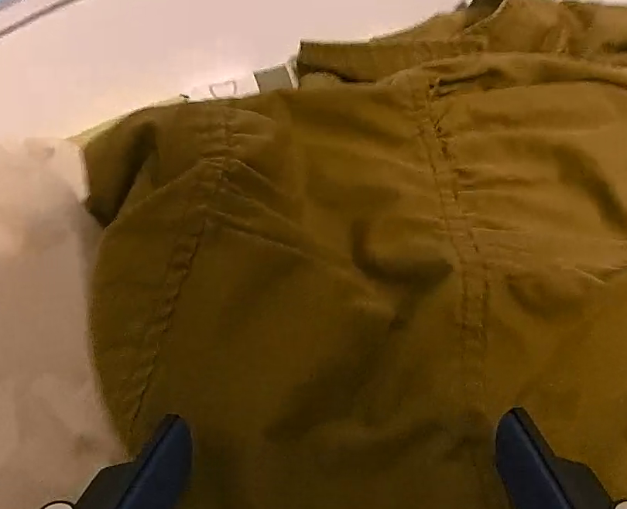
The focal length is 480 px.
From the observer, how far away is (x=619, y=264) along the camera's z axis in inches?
6.17

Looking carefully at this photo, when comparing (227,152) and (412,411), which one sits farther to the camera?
(227,152)

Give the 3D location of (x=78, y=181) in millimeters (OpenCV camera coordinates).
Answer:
(-118, -38, 217)

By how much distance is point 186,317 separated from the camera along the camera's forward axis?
15.0cm

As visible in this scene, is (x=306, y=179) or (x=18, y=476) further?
(x=306, y=179)

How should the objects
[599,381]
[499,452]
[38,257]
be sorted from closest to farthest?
[499,452] < [599,381] < [38,257]

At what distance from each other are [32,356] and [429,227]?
0.16 meters

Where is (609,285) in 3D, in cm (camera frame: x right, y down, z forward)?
(10.6, 1.0, 14.7)

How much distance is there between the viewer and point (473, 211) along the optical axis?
187mm

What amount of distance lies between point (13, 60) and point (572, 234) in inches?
13.65

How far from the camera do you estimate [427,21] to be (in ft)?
1.03

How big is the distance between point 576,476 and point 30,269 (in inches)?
7.79

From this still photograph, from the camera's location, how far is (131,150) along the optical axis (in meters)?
0.18

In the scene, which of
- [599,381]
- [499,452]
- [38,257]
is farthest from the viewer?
[38,257]

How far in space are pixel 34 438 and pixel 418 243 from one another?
0.15 meters

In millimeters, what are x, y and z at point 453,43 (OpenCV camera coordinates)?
(78, -122, 246)

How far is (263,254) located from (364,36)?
22.9 centimetres

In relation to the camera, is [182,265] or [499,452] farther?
[182,265]

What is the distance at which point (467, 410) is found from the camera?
0.13 m

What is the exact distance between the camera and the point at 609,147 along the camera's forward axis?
199mm

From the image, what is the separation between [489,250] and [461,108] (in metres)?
0.09

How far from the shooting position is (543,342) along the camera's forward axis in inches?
5.58

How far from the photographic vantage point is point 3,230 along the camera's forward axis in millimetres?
182
